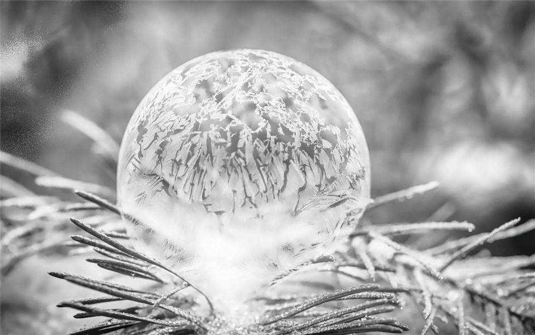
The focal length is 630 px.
The physical length of the pine needle near (320, 302) comes to roughly 2.7 cm.
The camera is separated from the pine needle near (320, 302) by 13.8 cm.
